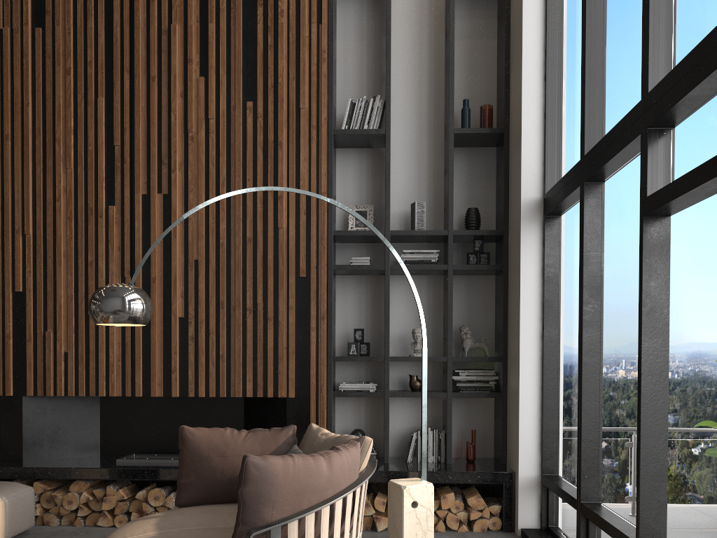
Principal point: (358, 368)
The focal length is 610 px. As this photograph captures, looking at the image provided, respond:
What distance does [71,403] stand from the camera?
522 cm

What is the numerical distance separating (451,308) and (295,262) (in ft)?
4.30

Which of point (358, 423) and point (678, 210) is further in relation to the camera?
point (358, 423)

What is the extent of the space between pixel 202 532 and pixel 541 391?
264 centimetres

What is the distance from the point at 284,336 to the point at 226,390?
634 millimetres

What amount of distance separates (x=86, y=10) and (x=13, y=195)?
5.17ft

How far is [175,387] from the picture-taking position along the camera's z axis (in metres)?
4.86

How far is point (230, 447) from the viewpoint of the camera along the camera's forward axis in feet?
12.5

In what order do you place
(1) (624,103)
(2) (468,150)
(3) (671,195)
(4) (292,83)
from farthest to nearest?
1. (2) (468,150)
2. (4) (292,83)
3. (1) (624,103)
4. (3) (671,195)

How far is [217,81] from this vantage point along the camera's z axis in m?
4.84

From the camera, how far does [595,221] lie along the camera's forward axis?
3.62 m

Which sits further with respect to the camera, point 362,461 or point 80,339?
point 80,339

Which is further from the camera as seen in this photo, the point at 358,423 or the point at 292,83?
the point at 358,423

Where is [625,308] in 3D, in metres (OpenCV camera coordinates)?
(1.42, -0.32, 3.26)

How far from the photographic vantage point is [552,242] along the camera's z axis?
4.47 m

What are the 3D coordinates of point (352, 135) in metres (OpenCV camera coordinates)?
(-0.05, -1.90, 4.99)

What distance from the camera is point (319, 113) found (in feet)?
15.8

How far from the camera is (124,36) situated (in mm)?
4831

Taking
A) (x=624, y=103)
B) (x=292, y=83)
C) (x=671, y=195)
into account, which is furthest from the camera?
(x=292, y=83)

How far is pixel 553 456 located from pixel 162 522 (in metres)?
2.76

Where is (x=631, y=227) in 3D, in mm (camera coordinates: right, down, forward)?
(1420, -737, 3191)

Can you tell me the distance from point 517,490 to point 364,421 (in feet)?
4.73

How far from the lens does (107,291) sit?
10.3 feet
